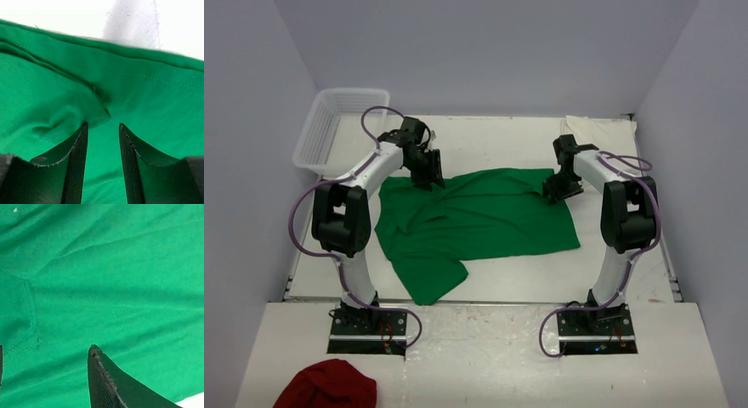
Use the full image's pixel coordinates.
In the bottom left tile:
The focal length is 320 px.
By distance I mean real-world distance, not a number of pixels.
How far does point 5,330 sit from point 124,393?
145 mm

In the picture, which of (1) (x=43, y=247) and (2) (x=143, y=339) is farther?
(2) (x=143, y=339)

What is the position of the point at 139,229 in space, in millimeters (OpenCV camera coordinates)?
(25, -52, 223)

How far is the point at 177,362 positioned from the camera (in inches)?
13.15

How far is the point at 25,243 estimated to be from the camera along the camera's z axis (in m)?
0.185

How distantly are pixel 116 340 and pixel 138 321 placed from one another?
0.079 feet

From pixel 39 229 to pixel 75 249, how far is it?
3.0cm

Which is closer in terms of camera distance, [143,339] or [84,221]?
[84,221]

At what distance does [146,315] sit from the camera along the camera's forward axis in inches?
10.89

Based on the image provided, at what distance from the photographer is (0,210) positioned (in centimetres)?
16.9

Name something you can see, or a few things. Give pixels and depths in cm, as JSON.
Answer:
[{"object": "green t-shirt", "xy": [160, 235], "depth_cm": 23.8}]

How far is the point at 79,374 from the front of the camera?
0.914 ft

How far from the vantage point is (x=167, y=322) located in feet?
0.965

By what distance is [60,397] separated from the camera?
28.4 centimetres

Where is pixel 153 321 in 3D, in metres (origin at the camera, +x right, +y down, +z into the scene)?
(0.043, 0.013, 0.285)

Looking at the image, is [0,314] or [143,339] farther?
[143,339]

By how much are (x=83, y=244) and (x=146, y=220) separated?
4.9 centimetres

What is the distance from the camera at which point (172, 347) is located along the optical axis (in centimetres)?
31.7
